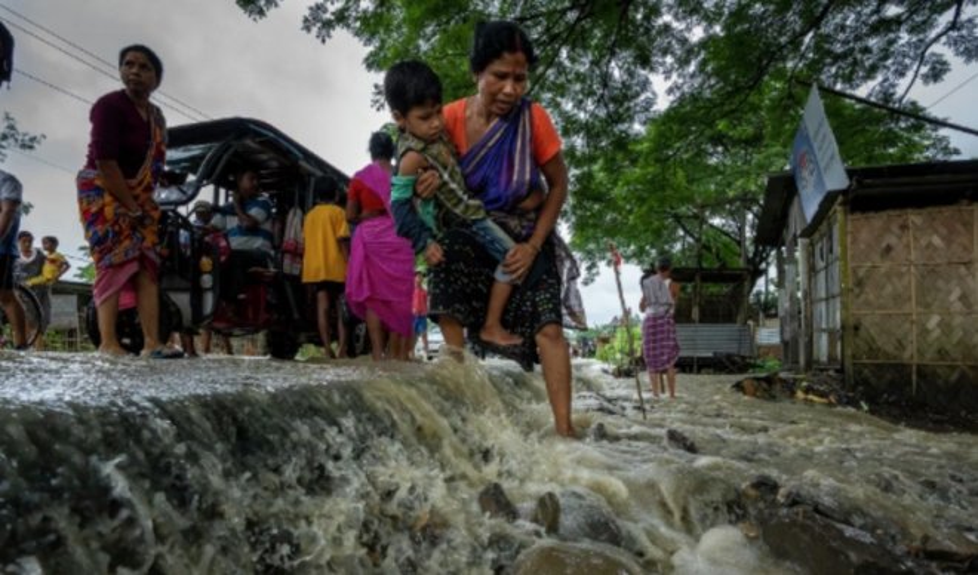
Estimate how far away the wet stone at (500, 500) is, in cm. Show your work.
Endpoints: (488, 483), (514, 521)
Real size ~ 15.5 cm
Size in the image = sqrt((514 - 488)**2 + (521 - 483)**2) = 46 px
Focal length ~ 630 px
Depth = focal length * real size / size in the image = 630 * 15.5 / 46 = 212.3 cm
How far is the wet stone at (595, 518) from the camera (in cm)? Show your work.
Endpoints: (557, 532), (623, 532)
Real size ~ 22.7 cm
Size in the image = 623 - 557 = 66 px
Depth = focal length * real size / size in the image = 630 * 22.7 / 66 = 216.7 cm
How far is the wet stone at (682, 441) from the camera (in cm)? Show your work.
Endpoints: (665, 434), (698, 448)
Real size ~ 18.9 cm
Size in the image = sqrt((698 - 665)**2 + (448 - 434)**2) = 36 px
Depth = focal length * real size / size in the image = 630 * 18.9 / 36 = 330.8 cm
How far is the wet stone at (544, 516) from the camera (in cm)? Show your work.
Endpoints: (547, 491), (547, 534)
Real size ~ 14.5 cm
Size in the image = 534 - 491 = 43 px
Depth = focal length * real size / size in the image = 630 * 14.5 / 43 = 212.4 cm
